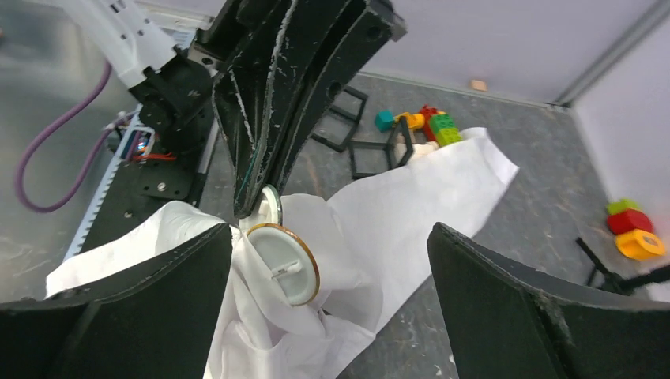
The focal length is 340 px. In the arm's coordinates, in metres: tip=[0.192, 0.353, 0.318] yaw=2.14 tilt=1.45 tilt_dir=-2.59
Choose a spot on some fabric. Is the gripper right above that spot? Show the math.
Fabric: at (363, 229)
Spot straight below the gripper: (276, 339)
Gap right in the picture ≈ 0.113 m
Gap up in the picture ≈ 0.154 m
Picture right, in the arm's axes = (cos(yaw), sin(yaw)) = (cos(2.14), sin(2.14)) = (-0.539, 0.842)
Picture up, in the arm's axes = (-sin(yaw), cos(yaw)) = (-0.842, -0.539)
Move = gap right * picture right + gap up * picture up = 0.113 * (-0.539, 0.842) + 0.154 * (-0.842, -0.539) = (-0.191, 0.012) m
Target = tip + move = (0.192, 0.353) + (-0.191, 0.012) = (0.001, 0.365) m
Length of the move = sqrt((-0.191)^2 + 0.012^2) = 0.191 m
Lined up (within 0.02 m)? 0.191 >= 0.02, so no
